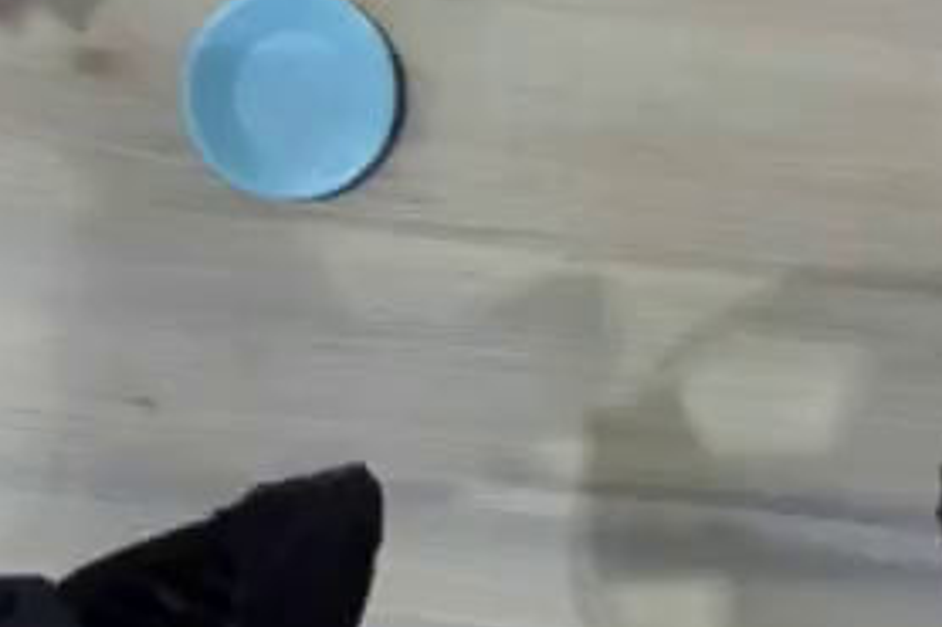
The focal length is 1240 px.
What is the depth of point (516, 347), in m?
0.470
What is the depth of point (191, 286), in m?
0.471
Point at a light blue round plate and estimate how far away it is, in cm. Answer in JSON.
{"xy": [293, 93], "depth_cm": 46.3}
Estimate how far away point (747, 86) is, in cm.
46.4
